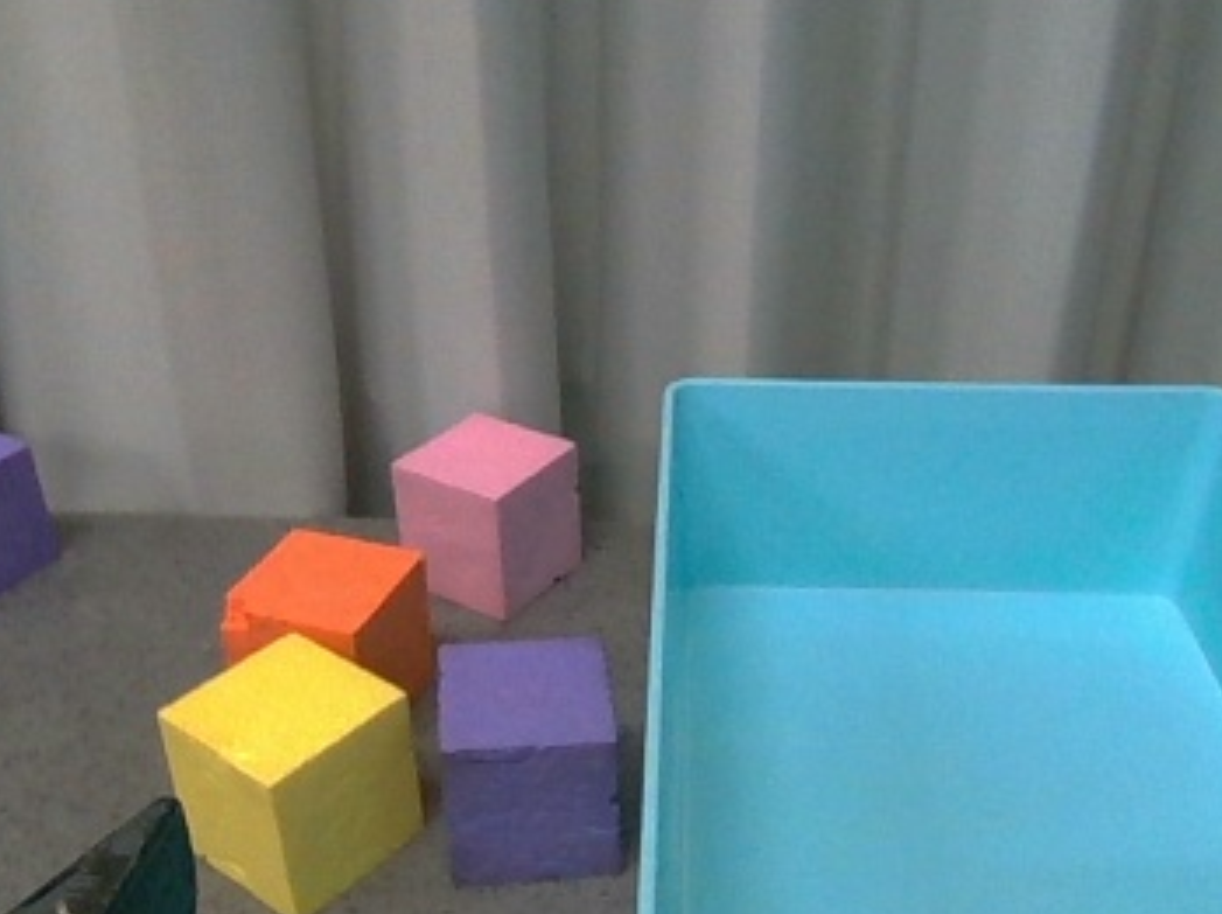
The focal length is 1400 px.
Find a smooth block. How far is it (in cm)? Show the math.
Location: (488, 492)
Edges: (449, 428), (544, 587)
Apparent size = √((544 - 449)² + (587 - 428)²) = 185 px
True size ≈ 8.4 cm
Distance = focal length × true size / apparent size = 1400 × 8.4 / 185 = 63.6 cm
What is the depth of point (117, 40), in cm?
58.0
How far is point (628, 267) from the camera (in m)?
0.679
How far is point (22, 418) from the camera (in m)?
0.693
